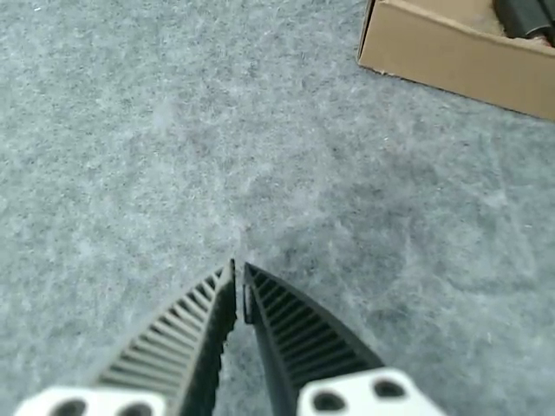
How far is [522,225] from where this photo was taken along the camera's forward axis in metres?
0.157

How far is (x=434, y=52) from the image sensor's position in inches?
6.85

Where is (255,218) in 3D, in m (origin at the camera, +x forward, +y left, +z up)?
(0.165, 0.009, -0.003)

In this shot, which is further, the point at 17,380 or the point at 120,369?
the point at 17,380

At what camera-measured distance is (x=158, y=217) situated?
0.545 feet

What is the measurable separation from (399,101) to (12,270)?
18.4 centimetres

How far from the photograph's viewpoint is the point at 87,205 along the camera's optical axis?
17.1 cm

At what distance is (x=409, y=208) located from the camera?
0.163 meters

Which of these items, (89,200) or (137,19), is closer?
(89,200)

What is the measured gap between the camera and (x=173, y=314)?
0.327ft

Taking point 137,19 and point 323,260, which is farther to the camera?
point 137,19

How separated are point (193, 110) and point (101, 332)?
0.342 feet

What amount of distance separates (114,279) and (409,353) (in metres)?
0.117

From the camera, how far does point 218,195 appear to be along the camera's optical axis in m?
0.169

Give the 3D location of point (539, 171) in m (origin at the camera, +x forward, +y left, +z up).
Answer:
(0.165, -0.111, 0.017)

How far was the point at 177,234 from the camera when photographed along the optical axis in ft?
0.538

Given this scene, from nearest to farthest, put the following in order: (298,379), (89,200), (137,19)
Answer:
(298,379) → (89,200) → (137,19)

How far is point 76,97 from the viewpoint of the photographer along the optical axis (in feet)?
0.626

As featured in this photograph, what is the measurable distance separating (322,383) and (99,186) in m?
0.139

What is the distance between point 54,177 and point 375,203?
143 millimetres

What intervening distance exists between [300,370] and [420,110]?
0.139 m

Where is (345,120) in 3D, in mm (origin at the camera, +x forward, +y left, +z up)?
(180, -32, 42)

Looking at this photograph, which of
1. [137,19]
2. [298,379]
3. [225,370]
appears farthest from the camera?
[137,19]
